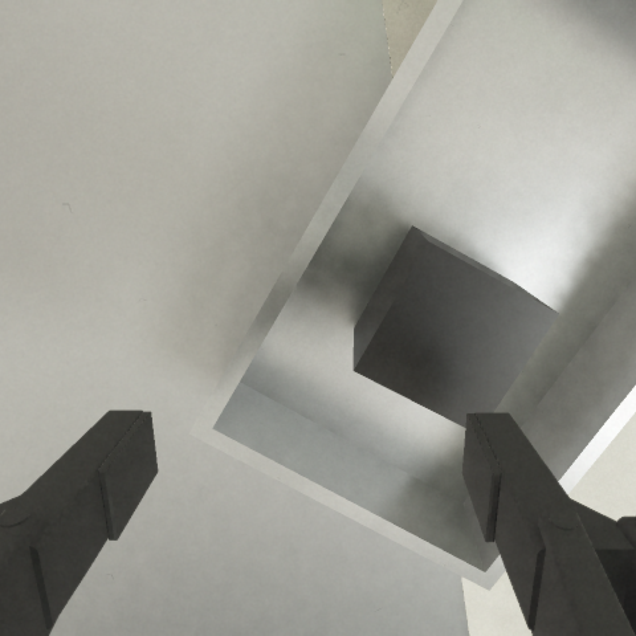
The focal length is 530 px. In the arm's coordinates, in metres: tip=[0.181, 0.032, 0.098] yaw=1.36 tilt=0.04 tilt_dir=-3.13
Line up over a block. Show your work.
Block: pixel (447, 330)
Going straight down, the gripper lands at: (324, 355)
Offset right in the picture ≈ 0.038 m
Offset up in the picture ≈ 0.024 m
Picture right, in the arm's axes = (cos(yaw), sin(yaw)) = (cos(1.36), sin(1.36)) = (0.209, 0.978)
Picture up, in the arm's axes = (-sin(yaw), cos(yaw)) = (-0.978, 0.209)
Move = offset right × picture right + offset up × picture up = 0.038 × (0.209, 0.978) + 0.024 × (-0.978, 0.209) = (-0.016, 0.042) m
New position = tip + move = (0.181, 0.032) + (-0.016, 0.042) = (0.165, 0.074) m
Distance to move = √((-0.016)² + 0.042²) = 0.045 m
Lined up to begin with (within 0.02 m)? 0.045 ≥ 0.02, so no
